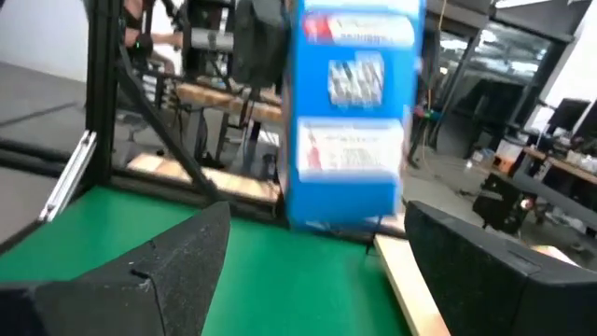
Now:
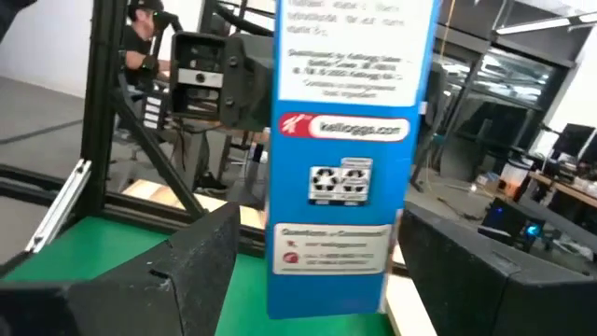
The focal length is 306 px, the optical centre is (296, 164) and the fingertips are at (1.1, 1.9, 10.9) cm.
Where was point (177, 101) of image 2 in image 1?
[190, 64]
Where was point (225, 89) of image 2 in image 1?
[236, 50]
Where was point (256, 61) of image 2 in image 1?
[265, 21]
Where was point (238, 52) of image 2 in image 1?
[248, 13]
